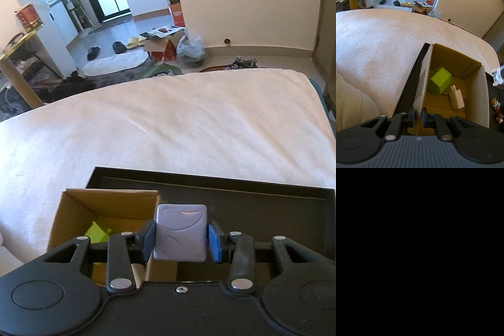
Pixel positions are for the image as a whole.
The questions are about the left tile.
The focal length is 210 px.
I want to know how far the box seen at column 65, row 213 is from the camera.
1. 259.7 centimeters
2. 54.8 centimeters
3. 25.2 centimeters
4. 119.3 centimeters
3
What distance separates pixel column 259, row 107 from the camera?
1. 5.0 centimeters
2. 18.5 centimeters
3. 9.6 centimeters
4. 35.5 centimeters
4
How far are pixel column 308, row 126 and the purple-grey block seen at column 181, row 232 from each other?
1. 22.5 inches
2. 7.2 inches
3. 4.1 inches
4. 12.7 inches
4
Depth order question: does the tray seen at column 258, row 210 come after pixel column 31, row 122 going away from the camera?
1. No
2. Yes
1
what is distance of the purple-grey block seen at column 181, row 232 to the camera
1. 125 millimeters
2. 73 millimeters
1
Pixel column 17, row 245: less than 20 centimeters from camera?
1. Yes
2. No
2
